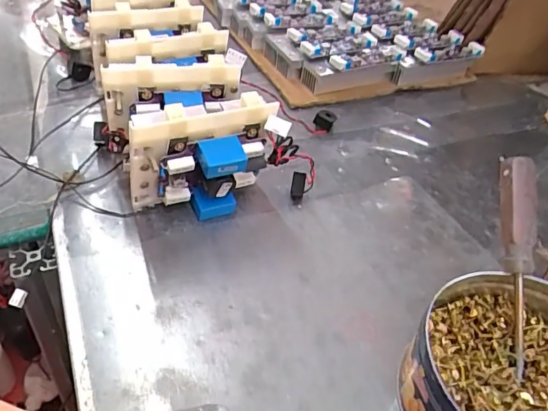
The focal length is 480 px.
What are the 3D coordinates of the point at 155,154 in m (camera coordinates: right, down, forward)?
(-0.100, -0.043, 0.404)

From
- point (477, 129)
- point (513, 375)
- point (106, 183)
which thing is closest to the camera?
point (513, 375)

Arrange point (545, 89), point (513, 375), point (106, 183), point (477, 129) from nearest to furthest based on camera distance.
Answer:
point (513, 375)
point (106, 183)
point (477, 129)
point (545, 89)

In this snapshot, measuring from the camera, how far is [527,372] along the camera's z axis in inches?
13.43

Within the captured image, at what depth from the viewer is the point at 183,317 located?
0.375 metres

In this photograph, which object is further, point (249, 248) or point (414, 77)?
point (414, 77)

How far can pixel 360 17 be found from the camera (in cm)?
70.8

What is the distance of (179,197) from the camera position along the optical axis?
44.4 cm

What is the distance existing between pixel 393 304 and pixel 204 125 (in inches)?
8.50

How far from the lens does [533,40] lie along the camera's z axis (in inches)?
26.34

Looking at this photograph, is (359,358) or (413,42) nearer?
(359,358)

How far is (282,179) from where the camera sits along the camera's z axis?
515 millimetres

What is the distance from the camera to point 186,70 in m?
0.458

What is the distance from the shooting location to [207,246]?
0.437 m

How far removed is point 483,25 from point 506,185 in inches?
15.59

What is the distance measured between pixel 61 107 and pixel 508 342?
1.738 feet

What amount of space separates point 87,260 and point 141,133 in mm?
122

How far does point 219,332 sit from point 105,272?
0.113 meters

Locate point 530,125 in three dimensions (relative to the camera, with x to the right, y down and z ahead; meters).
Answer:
(0.327, -0.102, 0.632)

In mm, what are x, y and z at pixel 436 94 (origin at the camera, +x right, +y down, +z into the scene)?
(228, -157, 692)

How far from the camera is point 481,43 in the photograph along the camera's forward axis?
679 millimetres

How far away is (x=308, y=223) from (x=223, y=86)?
0.158m

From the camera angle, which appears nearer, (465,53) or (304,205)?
(304,205)
